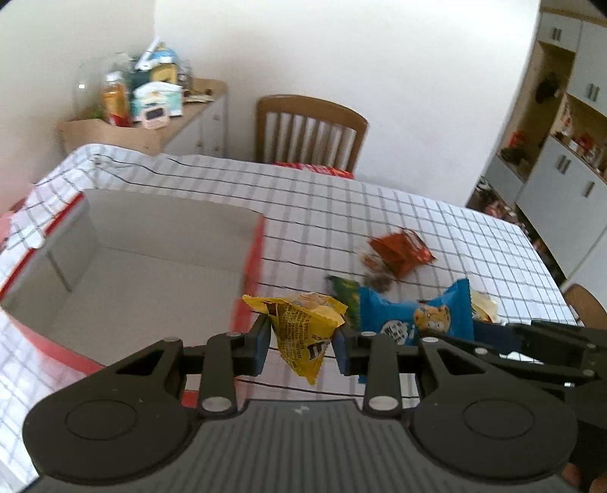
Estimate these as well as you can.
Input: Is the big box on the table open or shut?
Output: Open
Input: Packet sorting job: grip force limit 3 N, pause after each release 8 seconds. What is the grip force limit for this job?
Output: The grip force limit is 3 N.
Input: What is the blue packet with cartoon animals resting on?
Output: The table with the checked cloth
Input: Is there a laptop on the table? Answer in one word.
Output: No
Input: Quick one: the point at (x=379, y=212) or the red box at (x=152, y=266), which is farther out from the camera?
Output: The point at (x=379, y=212)
